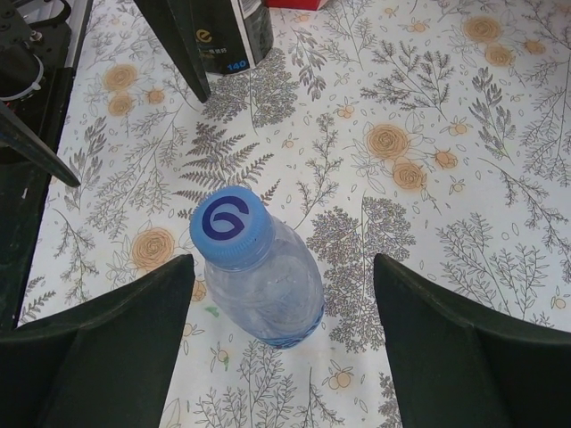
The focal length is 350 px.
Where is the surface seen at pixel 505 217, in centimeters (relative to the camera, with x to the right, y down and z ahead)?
(18.7, -0.1, 29.5)

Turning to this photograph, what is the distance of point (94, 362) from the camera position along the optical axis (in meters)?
0.073

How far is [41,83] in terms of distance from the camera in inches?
15.27

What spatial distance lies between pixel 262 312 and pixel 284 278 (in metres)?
0.023

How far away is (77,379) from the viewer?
67 millimetres

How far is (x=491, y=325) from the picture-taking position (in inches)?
2.99

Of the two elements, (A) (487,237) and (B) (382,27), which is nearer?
(A) (487,237)

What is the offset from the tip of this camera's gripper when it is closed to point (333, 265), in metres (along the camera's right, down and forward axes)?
(0.041, 0.020, 0.143)

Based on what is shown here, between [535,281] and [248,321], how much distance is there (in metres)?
0.234

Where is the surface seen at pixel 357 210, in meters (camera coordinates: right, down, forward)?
(0.063, -0.006, 0.308)

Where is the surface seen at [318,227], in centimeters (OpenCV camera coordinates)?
(2.8, 0.9, 30.6)

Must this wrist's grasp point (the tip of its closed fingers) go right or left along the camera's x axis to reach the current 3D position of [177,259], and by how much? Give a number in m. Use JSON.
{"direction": "left", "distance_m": 0.041}

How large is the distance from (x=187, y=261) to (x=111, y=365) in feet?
0.209

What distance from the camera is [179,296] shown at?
13.0 cm

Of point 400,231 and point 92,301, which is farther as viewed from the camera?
point 400,231

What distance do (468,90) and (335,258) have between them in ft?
0.726

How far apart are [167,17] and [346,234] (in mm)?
204

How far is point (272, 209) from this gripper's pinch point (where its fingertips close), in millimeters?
169

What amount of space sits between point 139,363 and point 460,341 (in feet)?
0.268

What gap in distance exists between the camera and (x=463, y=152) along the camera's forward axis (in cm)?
32.2

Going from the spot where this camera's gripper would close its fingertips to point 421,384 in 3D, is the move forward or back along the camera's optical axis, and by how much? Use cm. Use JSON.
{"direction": "back", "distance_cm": 5.2}

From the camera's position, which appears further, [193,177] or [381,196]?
[193,177]

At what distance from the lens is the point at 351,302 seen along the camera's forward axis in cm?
27.9

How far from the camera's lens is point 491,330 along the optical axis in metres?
0.071

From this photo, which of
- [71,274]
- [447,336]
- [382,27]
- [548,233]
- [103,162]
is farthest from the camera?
[382,27]

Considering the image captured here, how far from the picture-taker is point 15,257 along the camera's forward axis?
0.322 m

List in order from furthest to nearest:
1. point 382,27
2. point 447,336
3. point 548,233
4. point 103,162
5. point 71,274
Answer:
1. point 382,27
2. point 103,162
3. point 71,274
4. point 548,233
5. point 447,336
